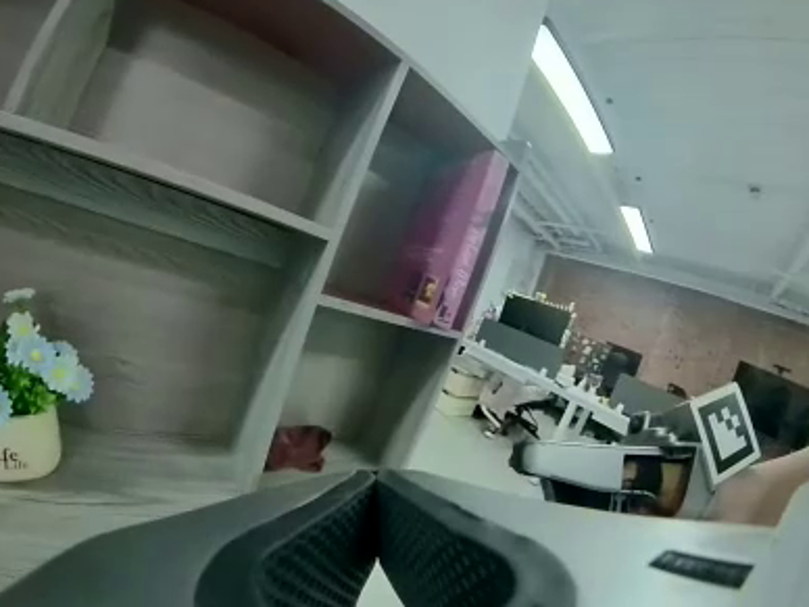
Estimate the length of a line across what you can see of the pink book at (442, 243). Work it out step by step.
Physical size ≈ 24.2 cm
Edge pixels: (416, 321), (472, 159)
Size in pixels = √((472 − 416)² + (321 − 159)²) = 171 px
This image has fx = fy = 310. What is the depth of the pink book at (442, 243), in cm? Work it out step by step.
Distance = focal length × physical size ÷ size in pixels = 310 × 24.2 ÷ 171 = 43.9 cm
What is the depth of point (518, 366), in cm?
250.7
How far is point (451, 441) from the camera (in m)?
2.598
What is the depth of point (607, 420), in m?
1.867
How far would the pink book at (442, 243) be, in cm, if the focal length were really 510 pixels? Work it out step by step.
Distance = focal length × physical size ÷ size in pixels = 510 × 24.2 ÷ 171 = 72.2 cm
